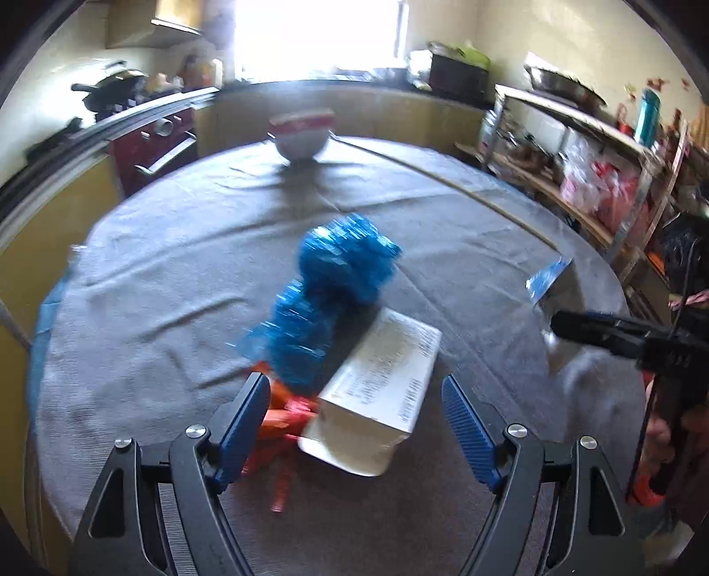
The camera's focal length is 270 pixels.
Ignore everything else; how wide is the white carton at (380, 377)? About 4.8 cm.
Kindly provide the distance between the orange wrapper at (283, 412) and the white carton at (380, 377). About 5.6 cm.
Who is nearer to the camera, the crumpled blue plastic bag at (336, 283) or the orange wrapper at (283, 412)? The orange wrapper.
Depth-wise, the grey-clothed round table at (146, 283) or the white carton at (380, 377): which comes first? The white carton.
